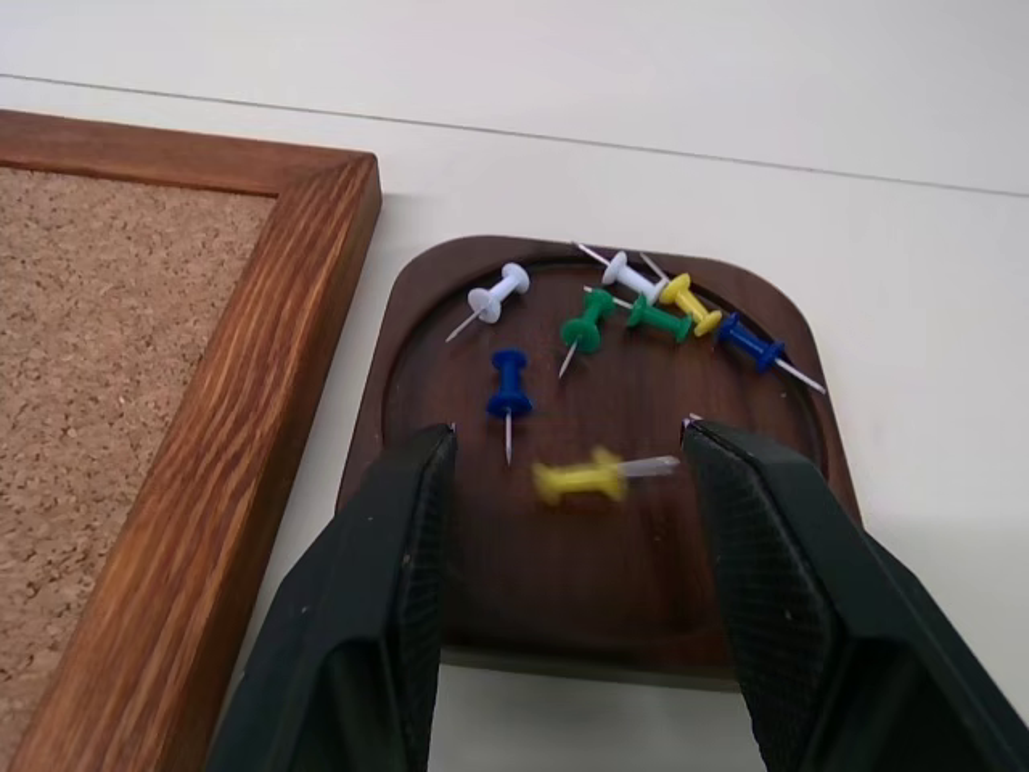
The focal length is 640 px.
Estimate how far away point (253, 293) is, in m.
0.130
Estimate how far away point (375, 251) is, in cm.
16.1
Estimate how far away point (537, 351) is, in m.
0.135
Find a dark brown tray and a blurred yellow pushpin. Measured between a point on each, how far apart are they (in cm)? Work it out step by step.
Dark brown tray: pixel (598, 620), depth ~ 10.1 cm
Blurred yellow pushpin: pixel (581, 478), depth ~ 11.6 cm
Difference in the image plane ~ 2.1 cm
Depth difference = 11.6 - 10.1 = 1.5 cm
Total distance = sqrt(difference in the image plane**2 + depth difference**2) = sqrt(2.1**2 + 1.5**2) = 2.6 cm
